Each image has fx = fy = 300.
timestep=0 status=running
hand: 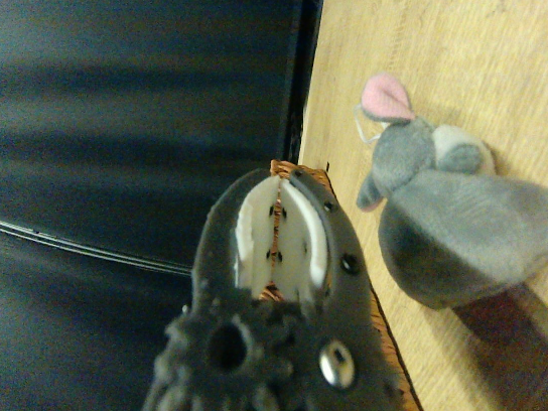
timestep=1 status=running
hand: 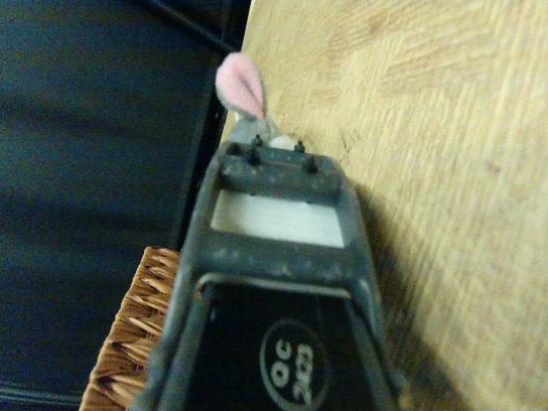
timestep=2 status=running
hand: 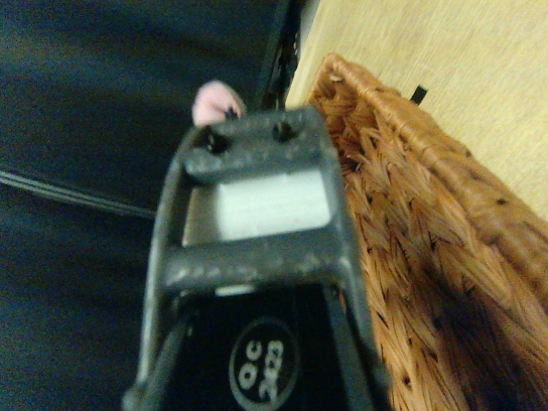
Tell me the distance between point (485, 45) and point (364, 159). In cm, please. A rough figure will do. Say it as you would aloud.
Eleven centimetres

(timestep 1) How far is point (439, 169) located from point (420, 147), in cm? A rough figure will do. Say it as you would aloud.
One centimetre

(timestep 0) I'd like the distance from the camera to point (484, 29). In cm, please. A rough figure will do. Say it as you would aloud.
Eleven centimetres

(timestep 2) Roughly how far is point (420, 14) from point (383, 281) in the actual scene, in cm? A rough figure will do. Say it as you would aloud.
Twenty centimetres

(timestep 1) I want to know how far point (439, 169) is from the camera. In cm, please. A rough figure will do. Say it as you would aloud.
Seven centimetres

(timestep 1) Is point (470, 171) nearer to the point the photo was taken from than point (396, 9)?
Yep

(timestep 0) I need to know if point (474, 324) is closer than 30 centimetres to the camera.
Yep

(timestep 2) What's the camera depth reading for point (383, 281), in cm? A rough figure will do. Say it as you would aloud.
Twenty-one centimetres

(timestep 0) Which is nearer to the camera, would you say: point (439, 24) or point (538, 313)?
Point (538, 313)

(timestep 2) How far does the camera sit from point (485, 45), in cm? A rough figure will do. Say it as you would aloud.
Seventeen centimetres

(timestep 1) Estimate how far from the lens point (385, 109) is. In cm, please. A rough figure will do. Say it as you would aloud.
Nine centimetres

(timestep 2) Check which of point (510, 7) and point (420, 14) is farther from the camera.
Point (420, 14)

